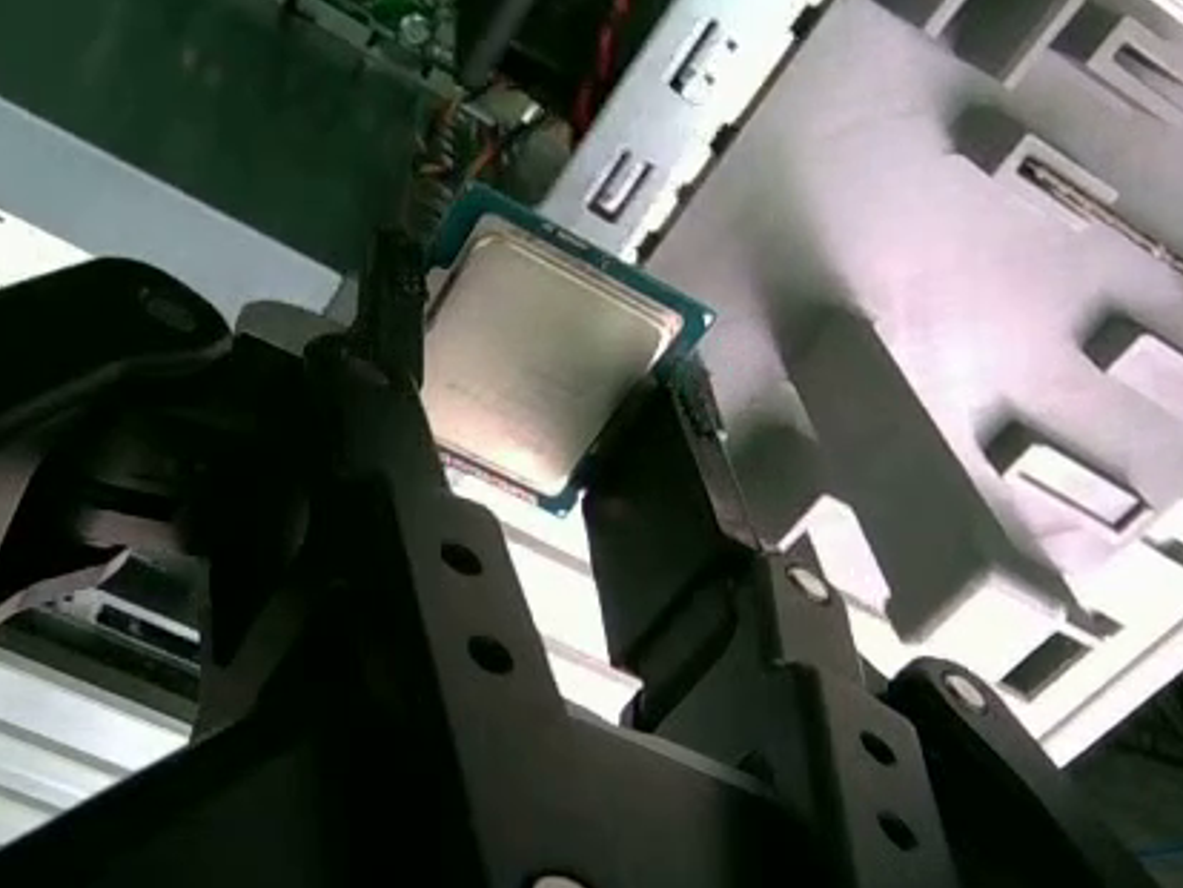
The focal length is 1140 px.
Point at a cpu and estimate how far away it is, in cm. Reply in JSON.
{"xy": [528, 353], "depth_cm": 14.8}
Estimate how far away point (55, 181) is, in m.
0.193
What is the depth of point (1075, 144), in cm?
33.6
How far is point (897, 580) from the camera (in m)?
0.274
